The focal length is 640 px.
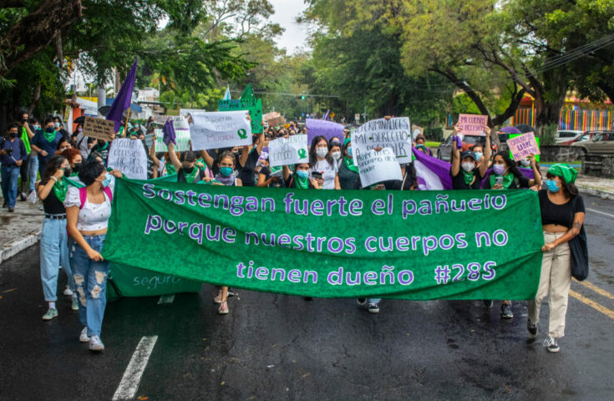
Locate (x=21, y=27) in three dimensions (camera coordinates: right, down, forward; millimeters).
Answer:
(-4910, -2964, 11051)

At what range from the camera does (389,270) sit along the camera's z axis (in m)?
5.75

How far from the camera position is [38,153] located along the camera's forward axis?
41.9 ft

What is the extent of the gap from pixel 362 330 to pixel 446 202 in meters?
1.45

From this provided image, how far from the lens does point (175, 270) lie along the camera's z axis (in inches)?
227

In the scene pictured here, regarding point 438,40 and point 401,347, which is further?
point 438,40

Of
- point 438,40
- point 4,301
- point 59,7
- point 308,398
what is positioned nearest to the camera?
point 308,398

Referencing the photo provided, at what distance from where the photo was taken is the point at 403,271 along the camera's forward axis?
18.8 feet

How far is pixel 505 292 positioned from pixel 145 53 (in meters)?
18.8

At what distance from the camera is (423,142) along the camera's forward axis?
10497mm

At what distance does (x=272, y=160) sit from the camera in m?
7.14

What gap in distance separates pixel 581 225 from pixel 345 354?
2.33m

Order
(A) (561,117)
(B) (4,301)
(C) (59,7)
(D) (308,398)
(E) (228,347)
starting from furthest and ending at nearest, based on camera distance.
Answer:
(A) (561,117) → (C) (59,7) → (B) (4,301) → (E) (228,347) → (D) (308,398)

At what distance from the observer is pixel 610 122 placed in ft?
194

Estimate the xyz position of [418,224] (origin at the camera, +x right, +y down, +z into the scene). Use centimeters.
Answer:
(102, 22, 588)

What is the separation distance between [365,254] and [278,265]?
0.79m

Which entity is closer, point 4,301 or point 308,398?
point 308,398

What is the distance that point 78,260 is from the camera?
5545 mm

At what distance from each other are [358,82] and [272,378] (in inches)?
1519

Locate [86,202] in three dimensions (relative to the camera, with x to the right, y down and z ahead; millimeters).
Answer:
(-1904, 18, 5542)

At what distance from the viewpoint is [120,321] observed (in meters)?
6.31

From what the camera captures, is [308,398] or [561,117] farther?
[561,117]

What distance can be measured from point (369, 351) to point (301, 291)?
786mm
